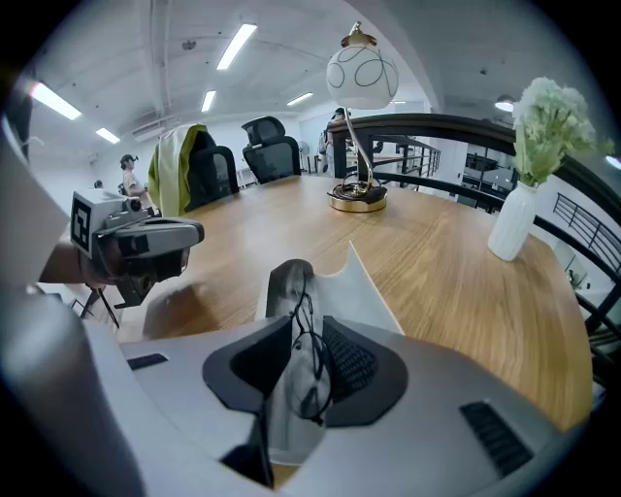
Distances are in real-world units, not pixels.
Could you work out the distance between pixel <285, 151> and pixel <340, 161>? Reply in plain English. 0.386m or so.
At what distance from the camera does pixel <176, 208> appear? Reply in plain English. 0.574m.
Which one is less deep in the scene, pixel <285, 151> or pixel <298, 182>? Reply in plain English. The closer one is pixel <298, 182>.
